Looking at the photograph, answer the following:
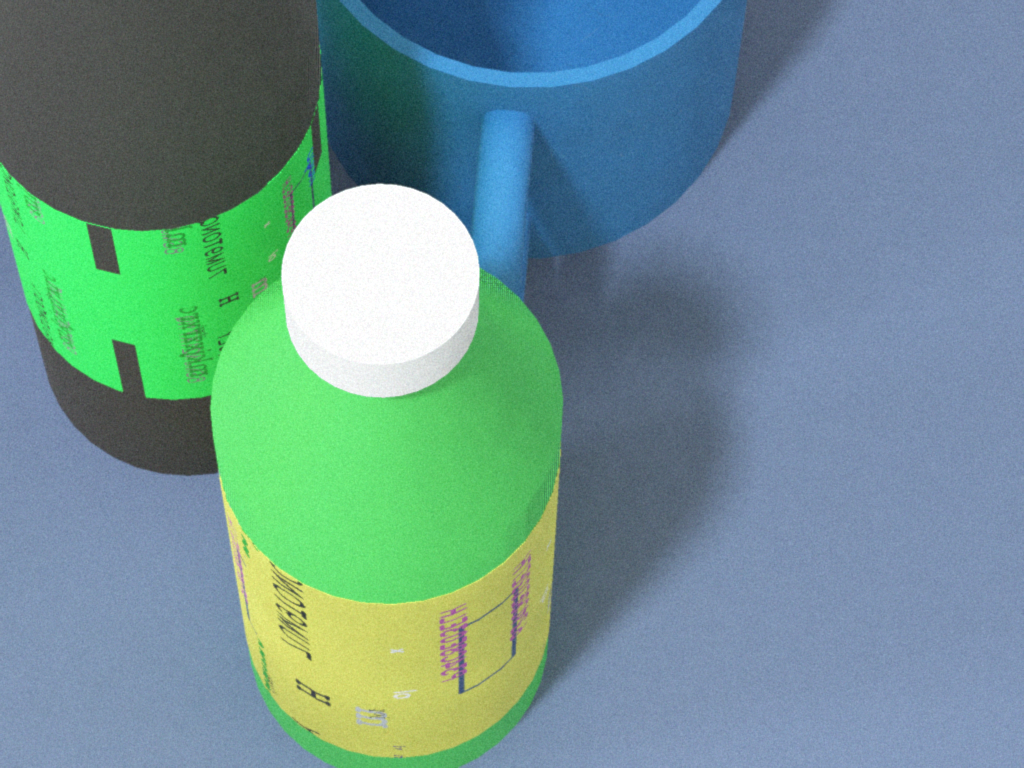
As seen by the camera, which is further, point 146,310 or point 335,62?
point 335,62

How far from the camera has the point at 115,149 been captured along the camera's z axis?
609mm

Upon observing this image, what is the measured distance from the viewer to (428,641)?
64.3 centimetres

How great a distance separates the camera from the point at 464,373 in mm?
587

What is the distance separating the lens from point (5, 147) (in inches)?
24.67

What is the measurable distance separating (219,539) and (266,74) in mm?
149

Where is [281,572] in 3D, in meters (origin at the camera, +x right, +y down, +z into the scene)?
(-0.038, 0.031, 0.625)

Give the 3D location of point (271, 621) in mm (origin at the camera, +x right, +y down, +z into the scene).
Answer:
(-42, 42, 658)

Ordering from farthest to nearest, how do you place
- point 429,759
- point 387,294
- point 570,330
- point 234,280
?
point 570,330 > point 429,759 > point 234,280 > point 387,294

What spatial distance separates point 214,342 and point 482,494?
0.318ft

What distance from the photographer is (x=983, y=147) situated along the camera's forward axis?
770mm

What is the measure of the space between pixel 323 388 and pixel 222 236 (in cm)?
6.8

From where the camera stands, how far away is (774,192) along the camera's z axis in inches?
30.14

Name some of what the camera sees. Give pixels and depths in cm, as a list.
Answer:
- mug (531, 126): 69.9 cm

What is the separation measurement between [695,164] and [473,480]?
175 mm

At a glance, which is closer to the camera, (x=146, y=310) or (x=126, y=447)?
(x=146, y=310)

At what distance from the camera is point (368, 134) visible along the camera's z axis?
28.96 inches

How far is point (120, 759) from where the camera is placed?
71.8 cm
